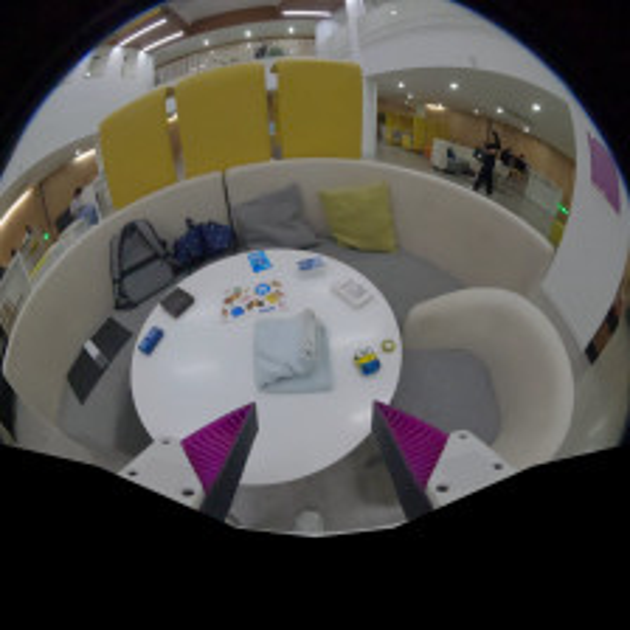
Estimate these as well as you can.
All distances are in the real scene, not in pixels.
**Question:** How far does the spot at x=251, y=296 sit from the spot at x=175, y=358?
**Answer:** 31.2 centimetres

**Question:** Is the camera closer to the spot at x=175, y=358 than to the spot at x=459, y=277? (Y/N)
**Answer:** Y

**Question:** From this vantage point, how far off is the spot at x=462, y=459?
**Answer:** 7.6 centimetres

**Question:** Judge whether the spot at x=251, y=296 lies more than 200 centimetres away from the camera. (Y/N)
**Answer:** N

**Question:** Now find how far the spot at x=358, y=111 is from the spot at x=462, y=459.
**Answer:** 184.5 centimetres

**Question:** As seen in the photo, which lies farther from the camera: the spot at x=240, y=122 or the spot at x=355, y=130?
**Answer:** the spot at x=355, y=130

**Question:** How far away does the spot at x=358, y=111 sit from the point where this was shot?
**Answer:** 121.1 centimetres

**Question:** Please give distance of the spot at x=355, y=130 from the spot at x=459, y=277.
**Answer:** 118.4 centimetres

